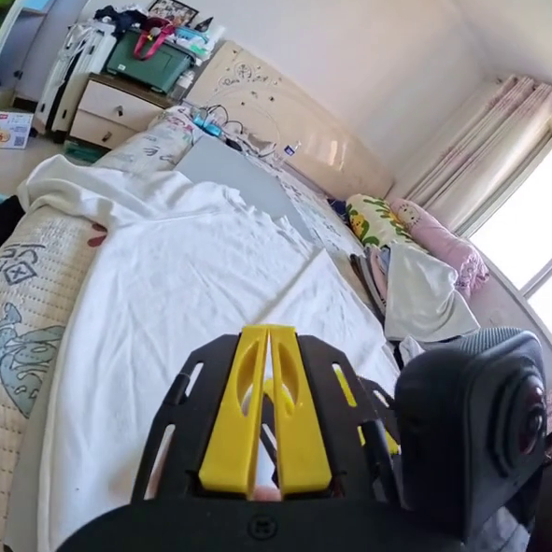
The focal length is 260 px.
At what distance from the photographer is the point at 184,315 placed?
0.760 ft

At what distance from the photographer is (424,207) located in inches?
72.49

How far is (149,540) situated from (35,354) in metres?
0.164

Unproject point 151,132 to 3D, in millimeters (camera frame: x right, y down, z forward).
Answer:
(-400, -490, 754)

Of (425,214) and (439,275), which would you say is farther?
(425,214)

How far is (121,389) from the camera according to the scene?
14.2 cm

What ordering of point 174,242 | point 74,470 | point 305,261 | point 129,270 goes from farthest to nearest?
point 305,261
point 174,242
point 129,270
point 74,470

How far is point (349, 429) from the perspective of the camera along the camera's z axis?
66mm

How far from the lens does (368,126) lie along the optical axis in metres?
1.941

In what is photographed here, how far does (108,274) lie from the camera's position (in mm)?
205

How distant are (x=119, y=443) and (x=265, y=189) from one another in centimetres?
89.3

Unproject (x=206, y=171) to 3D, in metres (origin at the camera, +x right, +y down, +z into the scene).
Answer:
(-0.177, -0.277, 0.653)

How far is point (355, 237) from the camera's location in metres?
1.484

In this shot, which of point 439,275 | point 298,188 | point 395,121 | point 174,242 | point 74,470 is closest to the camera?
point 74,470

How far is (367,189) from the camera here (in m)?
2.261

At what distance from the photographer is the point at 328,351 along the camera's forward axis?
0.328 ft

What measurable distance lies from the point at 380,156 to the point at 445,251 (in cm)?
126.0

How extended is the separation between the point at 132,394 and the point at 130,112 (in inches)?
58.65

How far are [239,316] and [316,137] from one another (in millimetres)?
2005

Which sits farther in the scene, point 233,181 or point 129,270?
point 233,181

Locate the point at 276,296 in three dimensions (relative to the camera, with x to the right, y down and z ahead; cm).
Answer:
(0.0, 2.8, 36.1)

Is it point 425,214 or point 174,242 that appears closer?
point 174,242

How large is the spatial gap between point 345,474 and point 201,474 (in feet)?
0.124
